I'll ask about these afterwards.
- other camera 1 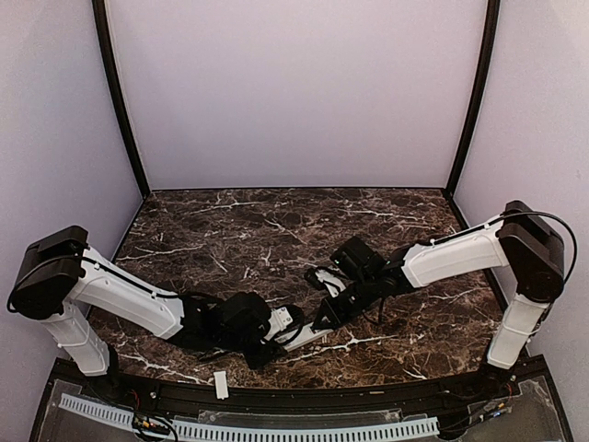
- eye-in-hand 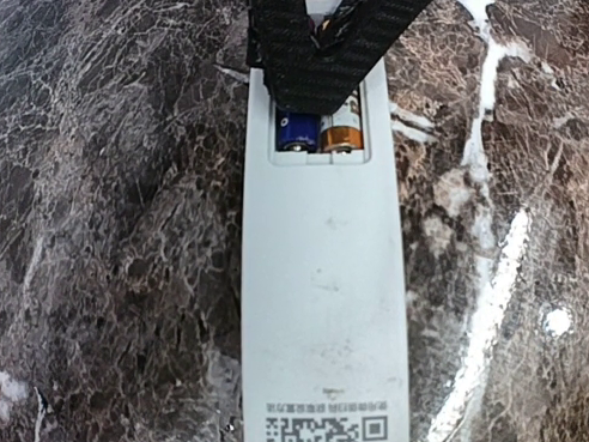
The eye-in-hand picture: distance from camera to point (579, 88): 5 in.
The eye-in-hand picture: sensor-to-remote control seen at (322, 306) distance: 3 in.
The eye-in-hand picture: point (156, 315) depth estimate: 4 in.
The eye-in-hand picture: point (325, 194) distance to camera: 4 in.
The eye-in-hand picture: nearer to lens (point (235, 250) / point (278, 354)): Point (278, 354).
